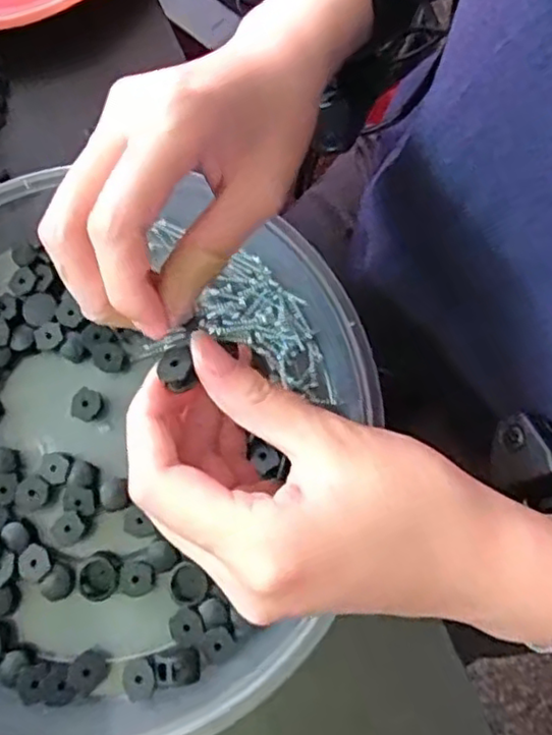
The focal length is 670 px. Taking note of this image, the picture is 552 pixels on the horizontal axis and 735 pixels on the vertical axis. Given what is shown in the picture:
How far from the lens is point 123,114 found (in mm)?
202

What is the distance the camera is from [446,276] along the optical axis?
0.306 meters

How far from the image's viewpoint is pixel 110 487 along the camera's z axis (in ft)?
0.999

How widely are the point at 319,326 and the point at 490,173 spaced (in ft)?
0.387

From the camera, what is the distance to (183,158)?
0.642ft

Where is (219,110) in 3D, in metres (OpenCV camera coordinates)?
(-0.018, -0.082, 0.200)

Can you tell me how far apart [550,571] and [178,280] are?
5.95 inches

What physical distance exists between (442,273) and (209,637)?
0.182 m

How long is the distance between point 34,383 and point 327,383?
140 mm

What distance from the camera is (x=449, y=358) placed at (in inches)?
14.18

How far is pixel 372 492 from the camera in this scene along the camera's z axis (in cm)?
22.1

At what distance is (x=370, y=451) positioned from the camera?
22.7 cm

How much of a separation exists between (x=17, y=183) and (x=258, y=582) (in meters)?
0.207

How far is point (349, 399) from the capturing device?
317 mm

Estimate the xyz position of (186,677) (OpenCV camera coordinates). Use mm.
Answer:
(-35, 115, 287)

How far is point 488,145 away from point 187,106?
0.342 ft

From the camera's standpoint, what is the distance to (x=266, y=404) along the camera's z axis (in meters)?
0.226

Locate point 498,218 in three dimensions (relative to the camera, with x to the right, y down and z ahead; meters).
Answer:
(0.081, -0.056, 0.240)
